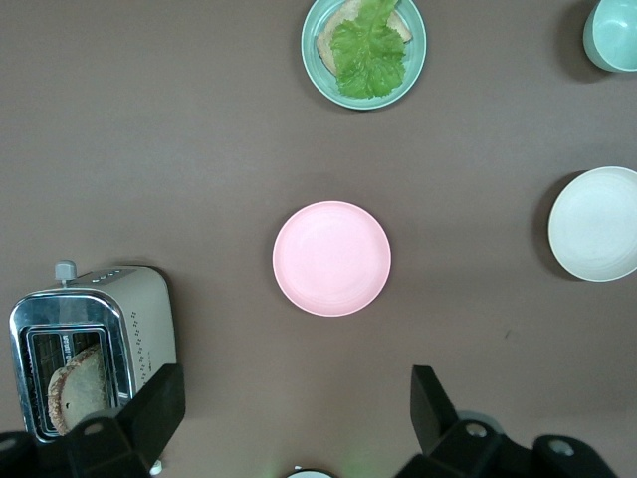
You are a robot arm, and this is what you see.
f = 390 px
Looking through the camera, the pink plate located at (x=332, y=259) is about 67.9 centimetres away.
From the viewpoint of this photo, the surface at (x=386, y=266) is 66.4 centimetres away.
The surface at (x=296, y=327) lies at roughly 69.8 centimetres from the camera.
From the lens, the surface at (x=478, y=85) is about 64.8 centimetres away.
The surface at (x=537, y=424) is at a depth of 73.5 centimetres.
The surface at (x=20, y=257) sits 66.7 centimetres from the camera.
